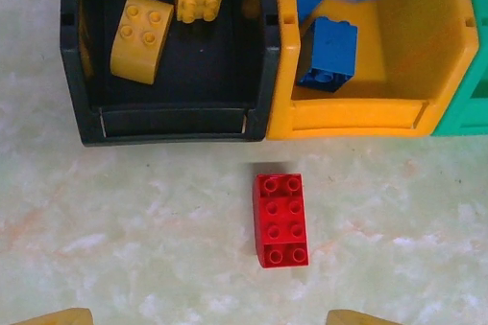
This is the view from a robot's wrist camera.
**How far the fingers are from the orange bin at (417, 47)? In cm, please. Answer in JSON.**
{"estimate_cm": 25.7}

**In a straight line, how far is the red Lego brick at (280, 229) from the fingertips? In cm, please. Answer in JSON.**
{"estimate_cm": 16.5}

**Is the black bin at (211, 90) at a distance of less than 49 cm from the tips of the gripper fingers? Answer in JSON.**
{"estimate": true}

